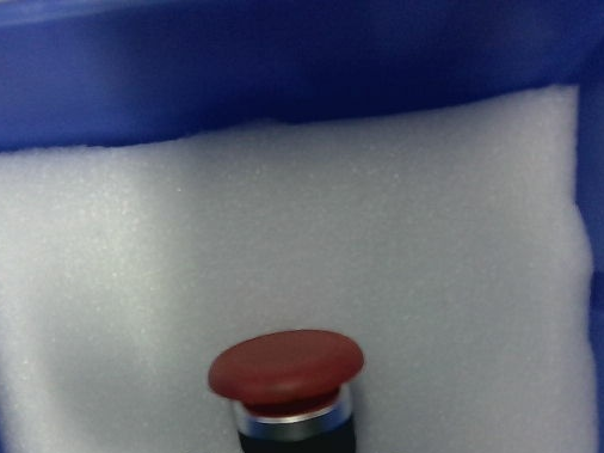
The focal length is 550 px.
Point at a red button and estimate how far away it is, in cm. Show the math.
Position in the image: (288, 367)
Endpoints: (209, 378), (364, 359)
Size in the image = sqrt((364 - 209)**2 + (378 - 359)**2) = 156 px
Physical size ~ 4.5 cm
Distance = focal length * physical size / size in the image = 550 * 4.5 / 156 = 15.9 cm
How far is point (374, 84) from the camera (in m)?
0.161
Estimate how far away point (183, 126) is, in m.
0.171
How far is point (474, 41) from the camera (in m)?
0.147
